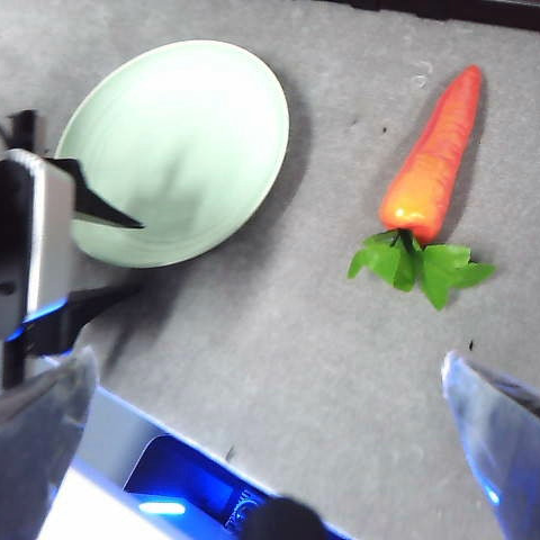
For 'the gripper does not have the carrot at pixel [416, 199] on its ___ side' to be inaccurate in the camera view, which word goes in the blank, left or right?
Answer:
right
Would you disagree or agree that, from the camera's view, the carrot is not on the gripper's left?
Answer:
agree
